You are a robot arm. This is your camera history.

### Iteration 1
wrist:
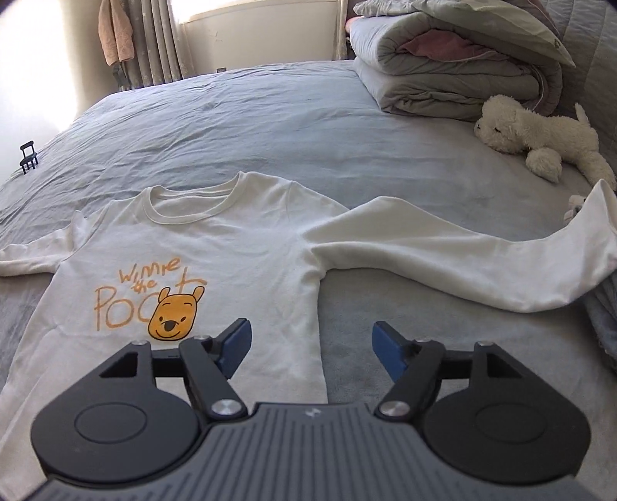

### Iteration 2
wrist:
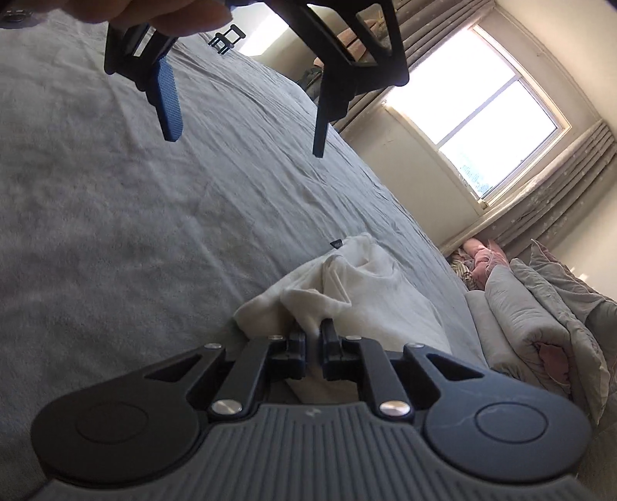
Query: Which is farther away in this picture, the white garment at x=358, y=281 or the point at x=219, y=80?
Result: the point at x=219, y=80
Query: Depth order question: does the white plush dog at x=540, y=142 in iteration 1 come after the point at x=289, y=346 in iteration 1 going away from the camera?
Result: yes
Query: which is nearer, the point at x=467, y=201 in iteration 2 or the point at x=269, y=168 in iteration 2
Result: the point at x=269, y=168 in iteration 2
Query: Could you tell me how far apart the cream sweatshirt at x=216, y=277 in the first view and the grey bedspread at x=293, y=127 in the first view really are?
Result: 14.9 inches
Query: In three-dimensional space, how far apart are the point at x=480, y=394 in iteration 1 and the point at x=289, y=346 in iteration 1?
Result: 6.4 inches
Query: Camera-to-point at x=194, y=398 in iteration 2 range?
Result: 2.5 inches
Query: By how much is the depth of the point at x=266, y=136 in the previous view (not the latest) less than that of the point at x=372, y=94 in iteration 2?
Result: 66.4 inches
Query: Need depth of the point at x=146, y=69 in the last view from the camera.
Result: 4.7 inches
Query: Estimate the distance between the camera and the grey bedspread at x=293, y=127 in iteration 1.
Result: 20.4 inches
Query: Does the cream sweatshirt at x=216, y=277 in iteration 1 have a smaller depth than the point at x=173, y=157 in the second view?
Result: no
